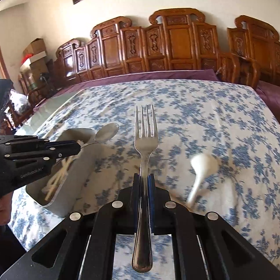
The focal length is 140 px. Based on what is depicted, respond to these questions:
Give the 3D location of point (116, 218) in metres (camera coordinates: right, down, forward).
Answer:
(-0.014, 0.045, 0.068)

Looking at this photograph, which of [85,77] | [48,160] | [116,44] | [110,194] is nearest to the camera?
[48,160]

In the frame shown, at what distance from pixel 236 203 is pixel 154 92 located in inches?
18.19

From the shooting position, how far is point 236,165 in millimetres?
216

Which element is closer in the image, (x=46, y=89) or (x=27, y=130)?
(x=27, y=130)

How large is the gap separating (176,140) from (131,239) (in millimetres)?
223

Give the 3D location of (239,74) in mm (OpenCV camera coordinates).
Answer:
(511, -348, 497)

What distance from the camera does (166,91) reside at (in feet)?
1.647

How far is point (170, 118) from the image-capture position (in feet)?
1.203

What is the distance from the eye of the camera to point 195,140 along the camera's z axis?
0.948 ft

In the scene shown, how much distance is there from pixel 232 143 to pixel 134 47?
1.277m

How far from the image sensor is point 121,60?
1217 millimetres

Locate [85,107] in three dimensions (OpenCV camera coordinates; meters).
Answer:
(-0.237, -0.142, 0.550)

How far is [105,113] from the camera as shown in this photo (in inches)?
18.24

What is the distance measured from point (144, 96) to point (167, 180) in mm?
359

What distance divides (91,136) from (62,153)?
0.159m

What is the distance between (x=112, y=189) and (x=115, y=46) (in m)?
1.425

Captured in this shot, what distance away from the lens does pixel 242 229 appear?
0.130m

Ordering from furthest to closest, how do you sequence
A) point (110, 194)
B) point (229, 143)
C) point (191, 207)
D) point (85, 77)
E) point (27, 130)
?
1. point (85, 77)
2. point (27, 130)
3. point (229, 143)
4. point (110, 194)
5. point (191, 207)

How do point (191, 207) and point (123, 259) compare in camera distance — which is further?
point (191, 207)

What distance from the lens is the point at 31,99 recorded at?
4.339 feet

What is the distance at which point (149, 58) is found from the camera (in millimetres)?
1120
